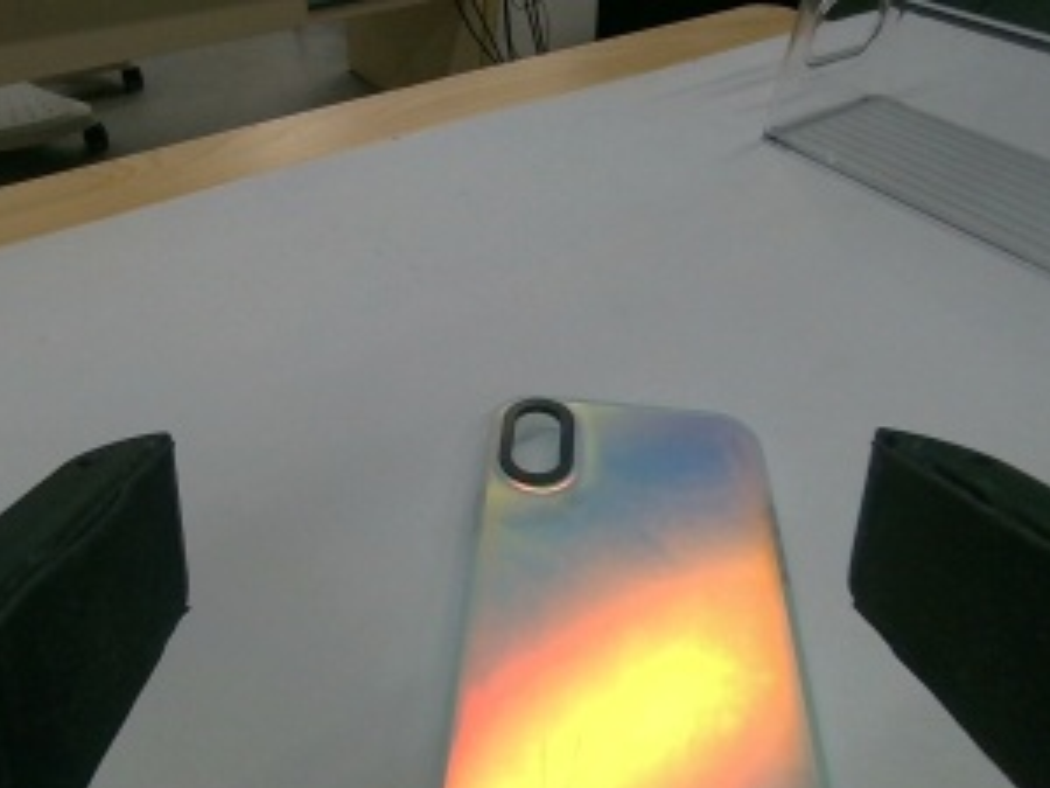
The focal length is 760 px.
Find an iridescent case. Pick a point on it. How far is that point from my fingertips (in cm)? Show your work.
Where the fingertips would meet: at (499, 470), depth ~ 11.4 cm
Iridescent case: at (631, 733), depth ~ 15.7 cm
Ahead = object depth - fingertip depth = 15.7 - 11.4 = 4.3 cm
Right of the fingertips ~ 3.1 cm
Down from the fingertips ~ 5.8 cm
Straight-line distance = sqrt(ahead**2 + right**2 + down**2) = sqrt(4.3**2 + 3.1**2 + 5.8**2) = 7.9 cm
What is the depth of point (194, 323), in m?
0.26
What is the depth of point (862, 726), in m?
0.16
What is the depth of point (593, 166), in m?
0.34
